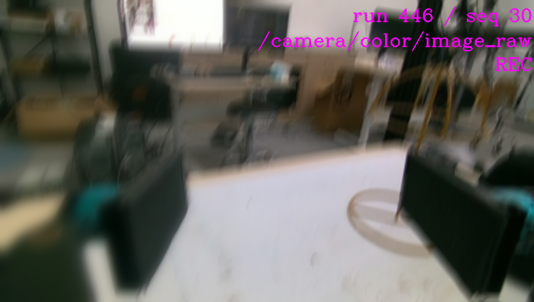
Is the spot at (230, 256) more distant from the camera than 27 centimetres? yep
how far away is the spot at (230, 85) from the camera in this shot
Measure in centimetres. 157 centimetres
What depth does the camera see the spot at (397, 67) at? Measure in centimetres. 260 centimetres
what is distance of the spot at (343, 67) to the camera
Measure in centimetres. 305 centimetres
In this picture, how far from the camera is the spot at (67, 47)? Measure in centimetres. 258 centimetres
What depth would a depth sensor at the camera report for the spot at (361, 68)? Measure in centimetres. 250 centimetres
